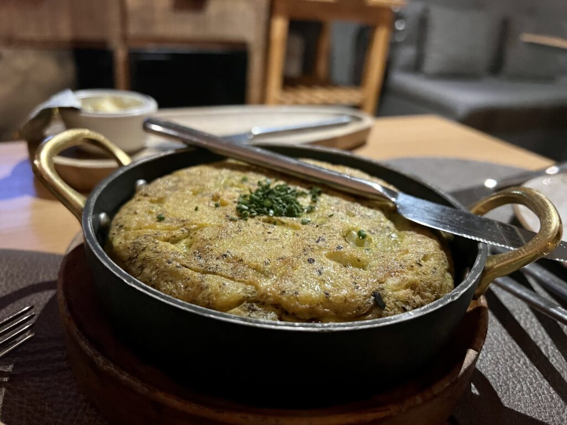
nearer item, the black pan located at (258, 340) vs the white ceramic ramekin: The black pan.
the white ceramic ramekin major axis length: 58 millimeters.
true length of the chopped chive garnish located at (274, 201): 39 millimeters.
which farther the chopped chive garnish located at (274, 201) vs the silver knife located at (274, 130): The silver knife.
